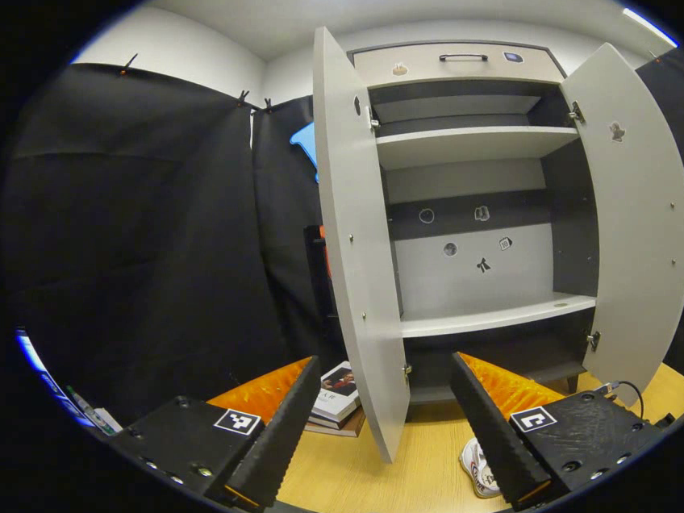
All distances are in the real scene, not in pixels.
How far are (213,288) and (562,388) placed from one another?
1151 millimetres

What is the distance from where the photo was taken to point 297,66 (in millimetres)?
1391

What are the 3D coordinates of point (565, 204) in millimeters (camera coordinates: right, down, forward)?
(575, -156, 475)

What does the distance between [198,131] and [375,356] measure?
104.8cm

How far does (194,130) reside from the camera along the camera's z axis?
2.537ft

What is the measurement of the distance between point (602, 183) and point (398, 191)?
0.540 m

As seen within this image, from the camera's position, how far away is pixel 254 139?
1071 millimetres

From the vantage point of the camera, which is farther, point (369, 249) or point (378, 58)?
point (378, 58)

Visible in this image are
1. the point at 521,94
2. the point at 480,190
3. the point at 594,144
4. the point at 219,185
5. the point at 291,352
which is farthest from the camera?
the point at 291,352

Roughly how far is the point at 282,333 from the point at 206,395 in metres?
0.492

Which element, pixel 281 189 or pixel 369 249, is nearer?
pixel 369 249

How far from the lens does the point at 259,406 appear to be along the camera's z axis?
3.70 inches

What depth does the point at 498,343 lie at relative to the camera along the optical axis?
615 mm

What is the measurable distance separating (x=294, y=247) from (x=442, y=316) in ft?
2.294

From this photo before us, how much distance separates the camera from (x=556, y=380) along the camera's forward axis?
379mm

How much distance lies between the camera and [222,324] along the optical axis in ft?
2.884

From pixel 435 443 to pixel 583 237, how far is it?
0.664 metres

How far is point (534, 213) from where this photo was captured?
0.595m

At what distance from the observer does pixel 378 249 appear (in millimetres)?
384

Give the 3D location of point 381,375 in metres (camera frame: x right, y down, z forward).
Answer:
(0.047, 0.183, 0.312)

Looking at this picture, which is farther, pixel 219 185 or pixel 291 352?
pixel 291 352

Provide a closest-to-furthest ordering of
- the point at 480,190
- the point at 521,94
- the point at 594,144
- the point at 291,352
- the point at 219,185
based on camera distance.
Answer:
the point at 594,144
the point at 521,94
the point at 480,190
the point at 219,185
the point at 291,352

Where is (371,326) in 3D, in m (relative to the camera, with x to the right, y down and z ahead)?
(0.033, 0.095, 0.298)
